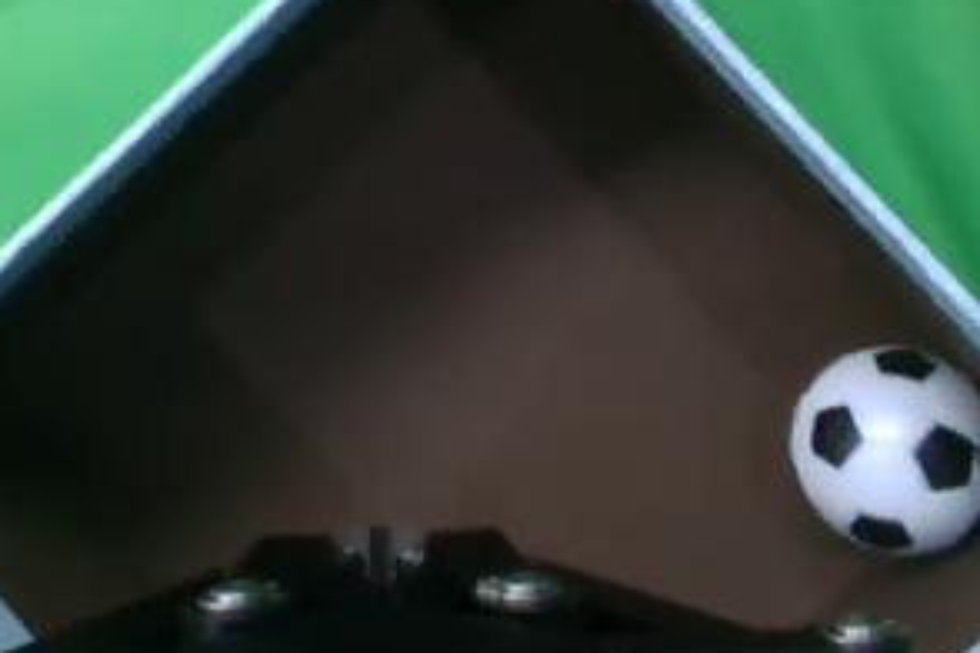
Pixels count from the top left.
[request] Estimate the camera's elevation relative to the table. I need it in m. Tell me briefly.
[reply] It's 0.292 m up.
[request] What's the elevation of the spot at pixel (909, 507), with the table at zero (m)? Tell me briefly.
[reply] Its height is 0.035 m.
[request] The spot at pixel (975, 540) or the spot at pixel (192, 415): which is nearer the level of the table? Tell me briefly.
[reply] It's the spot at pixel (192, 415).
